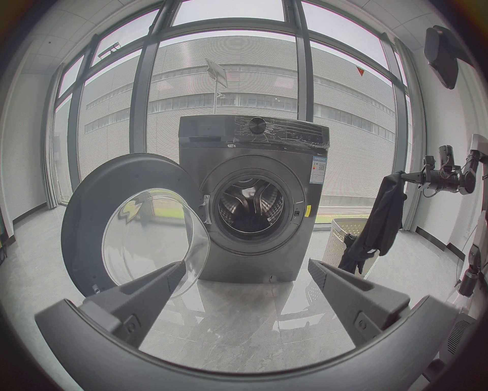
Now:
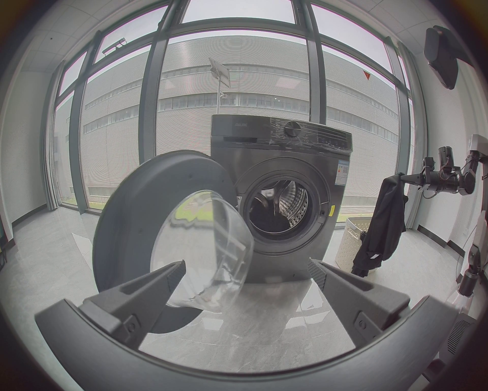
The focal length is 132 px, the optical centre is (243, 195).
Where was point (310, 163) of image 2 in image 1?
[280, 160]
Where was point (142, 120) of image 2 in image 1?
[133, 122]
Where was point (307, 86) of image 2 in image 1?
[295, 83]
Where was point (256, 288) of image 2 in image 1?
[232, 288]
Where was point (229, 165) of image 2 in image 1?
[196, 164]
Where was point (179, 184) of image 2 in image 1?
[125, 183]
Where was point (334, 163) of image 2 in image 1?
[308, 160]
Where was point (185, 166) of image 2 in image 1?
[131, 167]
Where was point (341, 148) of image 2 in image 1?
[315, 143]
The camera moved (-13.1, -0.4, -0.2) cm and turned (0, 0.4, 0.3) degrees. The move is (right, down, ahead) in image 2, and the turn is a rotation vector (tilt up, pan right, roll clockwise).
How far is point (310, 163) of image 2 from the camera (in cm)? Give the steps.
In image 1: (280, 160)
Lens distortion: too large to triangulate
Estimated depth ≈ 47.6 cm
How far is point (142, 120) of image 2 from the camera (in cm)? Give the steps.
In image 1: (133, 122)
Lens distortion: too large to triangulate
Estimated depth ≈ 85.0 cm
